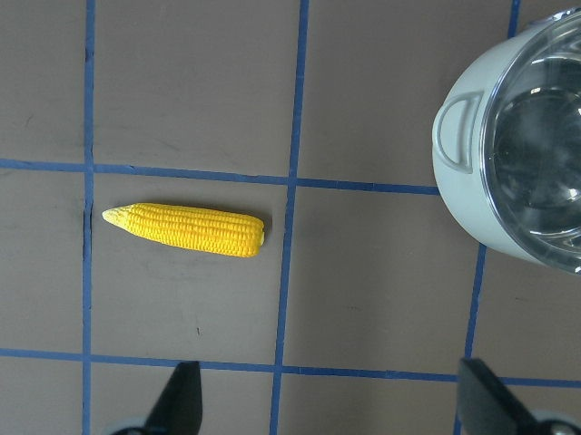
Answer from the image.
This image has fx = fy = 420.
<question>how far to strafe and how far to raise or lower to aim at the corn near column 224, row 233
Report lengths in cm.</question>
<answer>8.7 cm left, 1.0 cm up.</answer>
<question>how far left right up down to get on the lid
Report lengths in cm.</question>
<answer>25.1 cm right, 12.1 cm up.</answer>
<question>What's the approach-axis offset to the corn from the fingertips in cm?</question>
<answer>30.3 cm.</answer>
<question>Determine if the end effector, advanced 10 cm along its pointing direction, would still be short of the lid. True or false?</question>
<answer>True.</answer>
